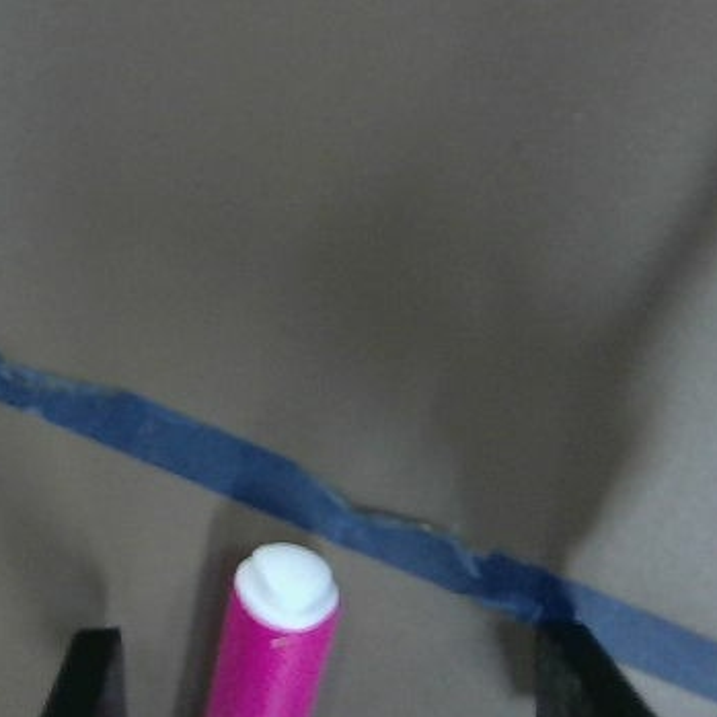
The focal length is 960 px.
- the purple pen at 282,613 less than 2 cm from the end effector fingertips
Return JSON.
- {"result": false}
